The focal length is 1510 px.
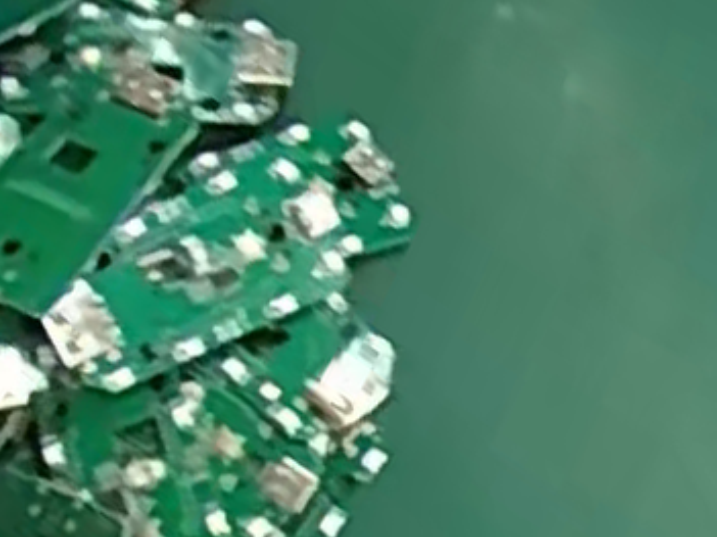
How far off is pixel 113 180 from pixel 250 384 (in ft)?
0.162

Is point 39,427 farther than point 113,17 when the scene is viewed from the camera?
No

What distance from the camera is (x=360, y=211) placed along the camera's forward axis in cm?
32.0

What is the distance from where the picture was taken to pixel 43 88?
0.320 meters

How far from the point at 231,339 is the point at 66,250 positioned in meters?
0.038

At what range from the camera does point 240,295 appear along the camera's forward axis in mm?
303

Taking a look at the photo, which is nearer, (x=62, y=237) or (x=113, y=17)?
(x=62, y=237)

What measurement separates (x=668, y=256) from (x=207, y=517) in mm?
118

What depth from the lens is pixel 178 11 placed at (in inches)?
13.17

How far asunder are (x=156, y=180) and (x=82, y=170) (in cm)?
1.5

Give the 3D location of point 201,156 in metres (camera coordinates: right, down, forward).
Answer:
(-0.033, -0.023, 0.311)

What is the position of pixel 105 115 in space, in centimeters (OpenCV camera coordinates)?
(-5.3, -3.2, 31.1)

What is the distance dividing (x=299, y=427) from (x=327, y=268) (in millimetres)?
35

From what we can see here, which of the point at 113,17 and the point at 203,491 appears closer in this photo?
the point at 203,491

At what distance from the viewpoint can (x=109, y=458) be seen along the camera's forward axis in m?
0.295

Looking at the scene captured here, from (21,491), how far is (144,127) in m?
0.078

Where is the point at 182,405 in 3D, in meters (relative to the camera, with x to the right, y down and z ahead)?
(-0.035, 0.027, 0.297)

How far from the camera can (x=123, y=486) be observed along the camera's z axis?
0.290m

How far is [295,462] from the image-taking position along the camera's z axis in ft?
0.961

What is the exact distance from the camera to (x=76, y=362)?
0.289 meters

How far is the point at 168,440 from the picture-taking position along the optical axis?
0.960 feet
